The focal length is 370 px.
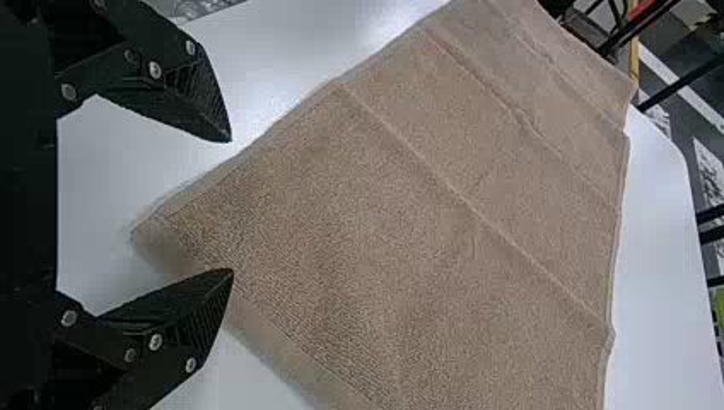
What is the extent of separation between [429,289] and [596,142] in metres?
0.40

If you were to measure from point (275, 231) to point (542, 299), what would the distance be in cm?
23.2

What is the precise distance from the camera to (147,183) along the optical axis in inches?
8.38

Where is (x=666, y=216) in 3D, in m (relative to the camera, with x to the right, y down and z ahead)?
(0.415, 0.018, 0.510)

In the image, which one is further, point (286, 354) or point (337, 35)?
point (337, 35)

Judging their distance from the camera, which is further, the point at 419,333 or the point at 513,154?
the point at 513,154

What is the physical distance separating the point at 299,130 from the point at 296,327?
0.14 meters

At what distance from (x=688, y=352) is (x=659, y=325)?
1.54 inches

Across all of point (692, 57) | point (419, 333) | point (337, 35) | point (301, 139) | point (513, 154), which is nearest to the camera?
point (419, 333)

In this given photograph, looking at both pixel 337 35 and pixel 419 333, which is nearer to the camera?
pixel 419 333

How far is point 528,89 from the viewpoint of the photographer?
496mm

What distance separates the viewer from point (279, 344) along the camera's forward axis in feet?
0.67

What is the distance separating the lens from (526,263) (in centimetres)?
32.8

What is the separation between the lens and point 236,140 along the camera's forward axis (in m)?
0.25

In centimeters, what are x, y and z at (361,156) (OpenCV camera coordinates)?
(-0.5, -3.8, 29.9)

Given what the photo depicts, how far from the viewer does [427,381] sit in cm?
23.2

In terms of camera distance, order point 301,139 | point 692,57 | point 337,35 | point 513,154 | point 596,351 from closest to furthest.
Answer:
point 301,139 < point 596,351 < point 337,35 < point 513,154 < point 692,57

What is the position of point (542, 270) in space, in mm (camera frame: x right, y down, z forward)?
(158, 61, 334)

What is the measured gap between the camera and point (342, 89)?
1.070 feet

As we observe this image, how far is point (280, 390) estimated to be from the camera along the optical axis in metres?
0.19

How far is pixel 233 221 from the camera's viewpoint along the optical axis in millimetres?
225

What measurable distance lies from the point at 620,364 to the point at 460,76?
1.085ft

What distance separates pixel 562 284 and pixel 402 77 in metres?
0.25
